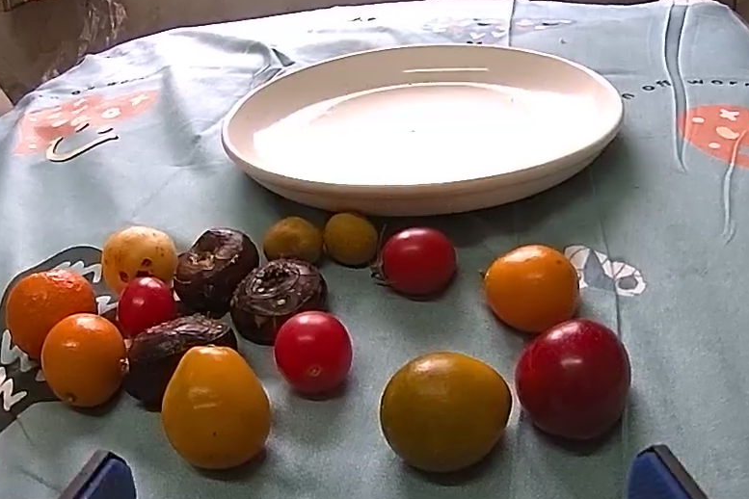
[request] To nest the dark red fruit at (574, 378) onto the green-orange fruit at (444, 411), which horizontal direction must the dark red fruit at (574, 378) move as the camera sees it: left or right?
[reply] Left
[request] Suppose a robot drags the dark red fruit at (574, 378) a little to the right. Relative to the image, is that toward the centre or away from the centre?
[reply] Away from the centre
